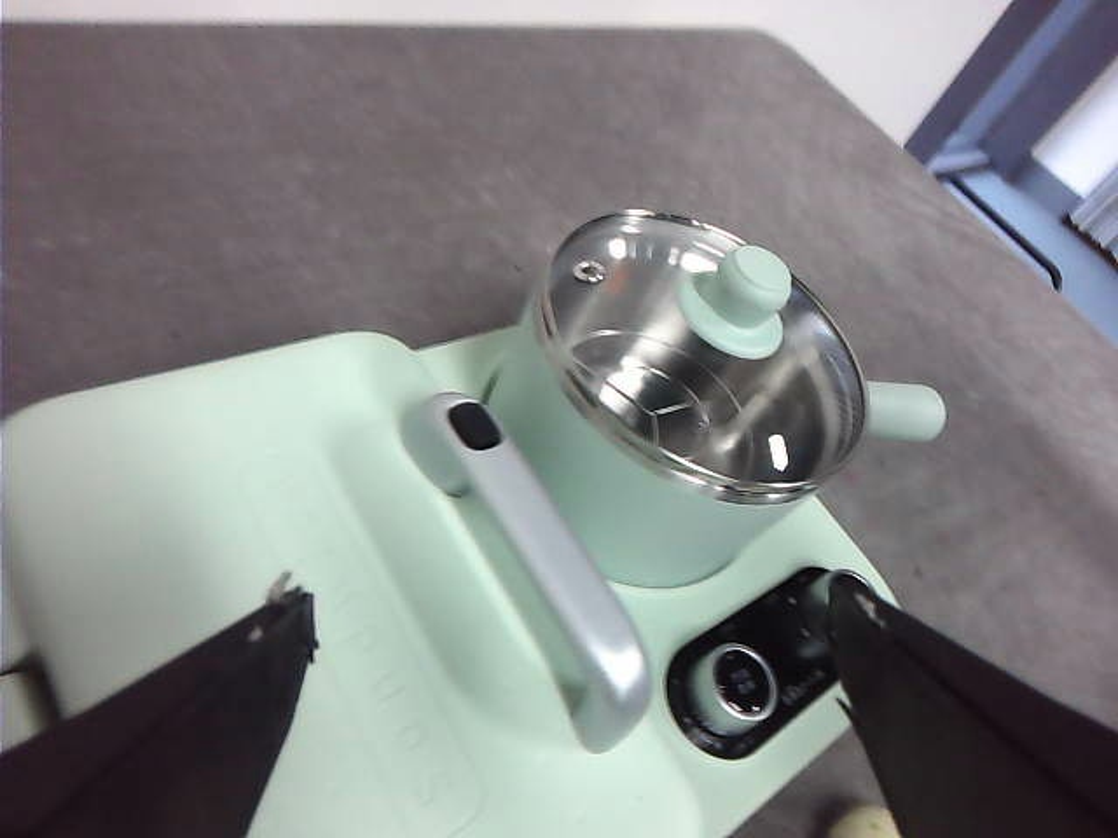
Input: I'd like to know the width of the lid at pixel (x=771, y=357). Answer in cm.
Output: 9.8 cm
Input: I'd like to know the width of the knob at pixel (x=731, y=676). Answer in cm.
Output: 3.7 cm
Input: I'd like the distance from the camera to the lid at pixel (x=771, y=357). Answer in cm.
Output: 35.3 cm
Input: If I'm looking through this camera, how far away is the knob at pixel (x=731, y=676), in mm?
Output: 329 mm
